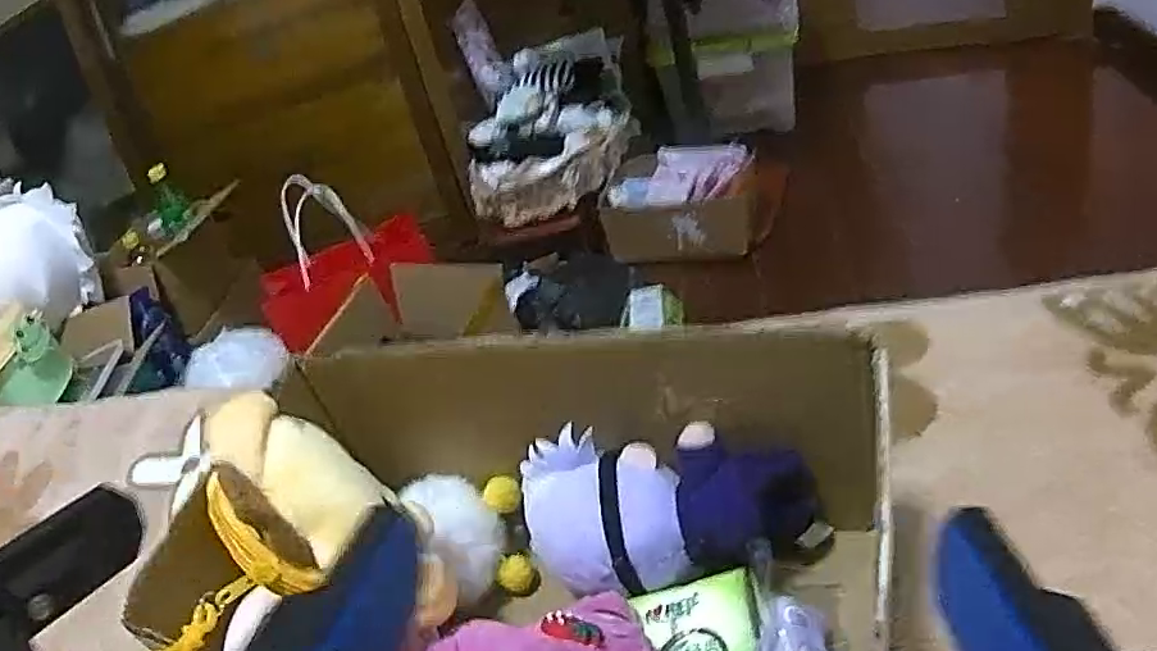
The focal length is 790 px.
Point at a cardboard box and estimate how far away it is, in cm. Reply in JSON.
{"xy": [714, 228], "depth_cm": 123.6}
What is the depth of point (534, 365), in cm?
28.3
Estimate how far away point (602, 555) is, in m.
0.27
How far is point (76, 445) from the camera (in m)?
0.47
